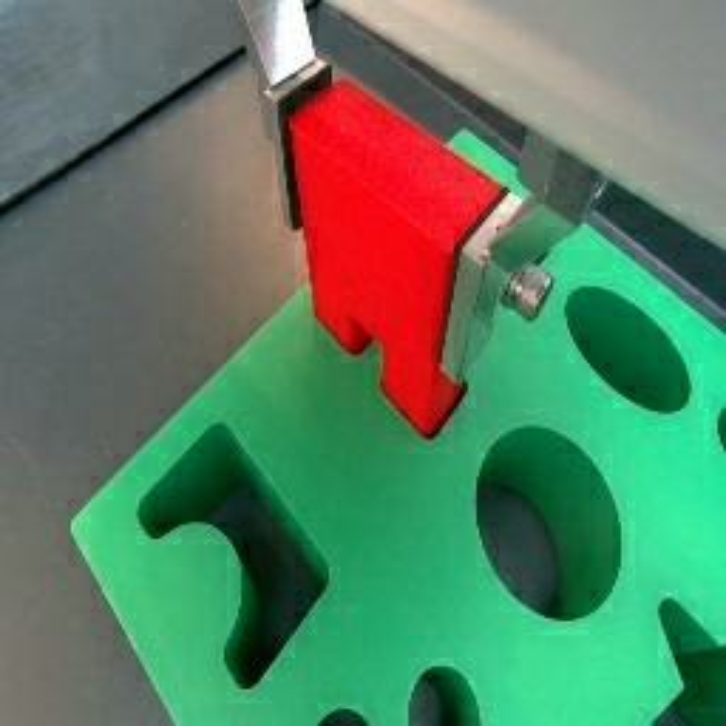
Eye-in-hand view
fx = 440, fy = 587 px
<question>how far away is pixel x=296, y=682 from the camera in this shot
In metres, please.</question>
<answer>0.129 m</answer>
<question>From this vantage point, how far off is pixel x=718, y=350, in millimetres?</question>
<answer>192 mm</answer>
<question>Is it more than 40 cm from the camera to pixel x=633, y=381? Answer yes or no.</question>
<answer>No</answer>
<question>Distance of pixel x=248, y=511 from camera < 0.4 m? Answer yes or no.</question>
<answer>Yes</answer>
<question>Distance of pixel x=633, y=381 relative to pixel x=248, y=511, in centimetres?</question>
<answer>19.4 cm</answer>
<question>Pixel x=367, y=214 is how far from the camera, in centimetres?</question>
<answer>12.4 cm</answer>
